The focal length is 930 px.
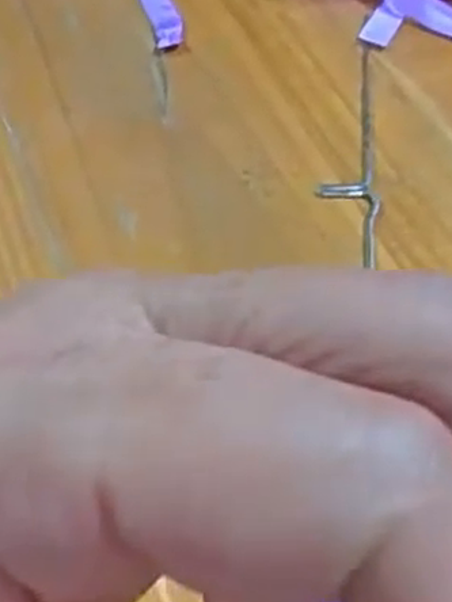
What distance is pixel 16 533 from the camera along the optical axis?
88 mm

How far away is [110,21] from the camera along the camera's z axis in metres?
0.300

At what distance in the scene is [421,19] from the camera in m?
0.293

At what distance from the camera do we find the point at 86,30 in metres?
0.298

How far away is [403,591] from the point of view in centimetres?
8.3
